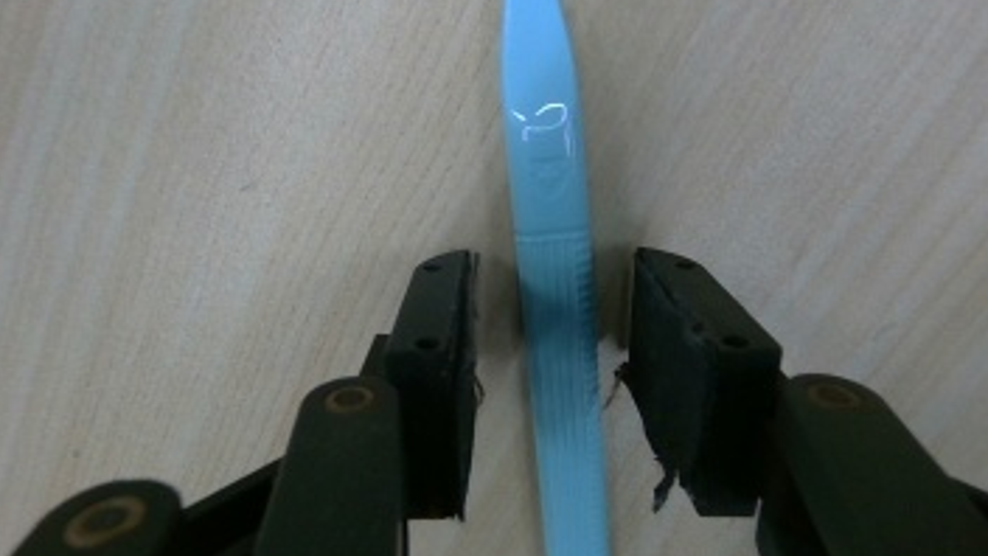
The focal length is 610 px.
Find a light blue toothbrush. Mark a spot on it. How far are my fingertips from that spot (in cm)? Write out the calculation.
Where the fingertips would meet: pixel (557, 296), depth ≈ 11.4 cm
Light blue toothbrush: pixel (540, 96), depth ≈ 9.5 cm
Ahead = object depth - fingertip depth = 9.5 - 11.4 = -1.9 cm
Right of the fingertips ≈ -0.4 cm
Down from the fingertips ≈ -3.2 cm
Total distance = √(ahead² + right² + down²) = √((-1.9)² + (-0.4)² + (-3.2)²) = 3.7 cm
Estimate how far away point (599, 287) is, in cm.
9.6
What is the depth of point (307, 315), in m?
0.113
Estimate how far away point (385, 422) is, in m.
0.063
